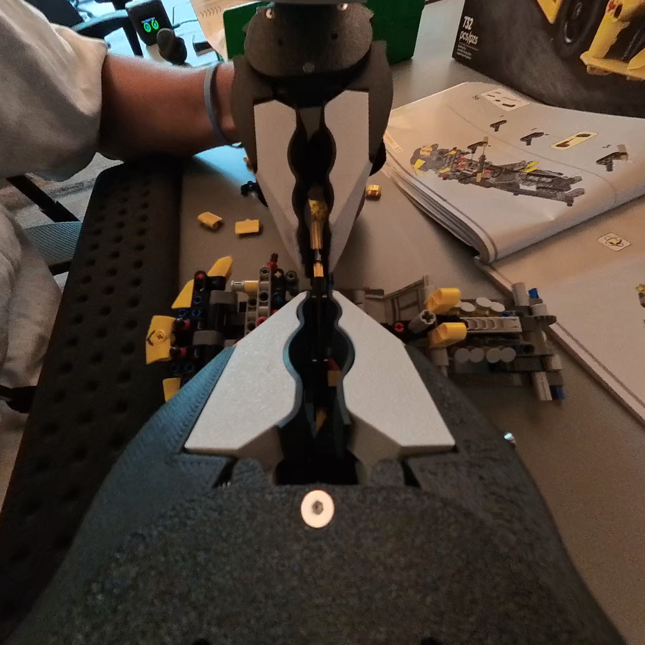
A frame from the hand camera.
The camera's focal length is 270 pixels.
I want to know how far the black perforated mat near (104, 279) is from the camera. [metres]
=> Roughly 0.236 meters
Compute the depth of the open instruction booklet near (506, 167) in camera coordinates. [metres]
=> Roughly 0.257 meters
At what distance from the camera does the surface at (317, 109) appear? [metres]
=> Roughly 0.169 meters
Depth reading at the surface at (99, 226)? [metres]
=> Roughly 0.275 meters
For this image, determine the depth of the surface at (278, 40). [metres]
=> Roughly 0.153 meters
